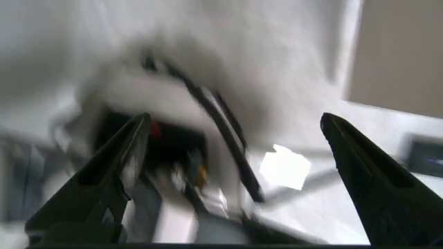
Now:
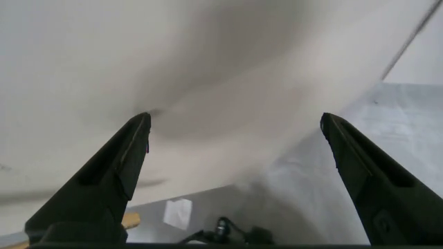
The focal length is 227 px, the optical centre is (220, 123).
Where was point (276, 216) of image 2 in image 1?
[244, 96]
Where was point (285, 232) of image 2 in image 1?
[251, 109]
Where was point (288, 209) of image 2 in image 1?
[255, 89]
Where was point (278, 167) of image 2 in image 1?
[249, 51]
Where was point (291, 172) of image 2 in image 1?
[260, 56]
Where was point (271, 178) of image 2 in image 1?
[242, 61]
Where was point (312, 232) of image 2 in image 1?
[274, 107]
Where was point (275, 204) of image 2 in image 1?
[243, 85]
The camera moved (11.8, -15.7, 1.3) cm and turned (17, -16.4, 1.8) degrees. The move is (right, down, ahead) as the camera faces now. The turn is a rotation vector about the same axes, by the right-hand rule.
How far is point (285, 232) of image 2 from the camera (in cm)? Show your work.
In image 1: (251, 109)
Lens distortion: small
Without the rotation = (251, 109) rotated by (-17, 16.4, -1.8) degrees = (325, 177)
Parallax in y = 177 - 232 = -55 px
Pixels from centre = 177 - 123 = 54 px
Depth = (focal length · move down - pixels from centre · move ahead) / parallax = (227 · (-15.7) - 54 · 1.3) / (-55) = (-3563.9 - 70.2) / (-55) = -3634.1 / (-55) = 66.1 cm
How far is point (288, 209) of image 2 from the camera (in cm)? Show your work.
In image 1: (255, 89)
Lens distortion: small
Without the rotation = (255, 89) rotated by (-17, 16.4, -1.8) degrees = (327, 155)
Parallax in y = 155 - 209 = -54 px
Pixels from centre = 155 - 123 = 32 px
Depth = (focal length · move down - pixels from centre · move ahead) / parallax = (227 · (-15.7) - 32 · 1.3) / (-54) = (-3563.9 - 41.6) / (-54) = -3605.5 / (-54) = 66.8 cm
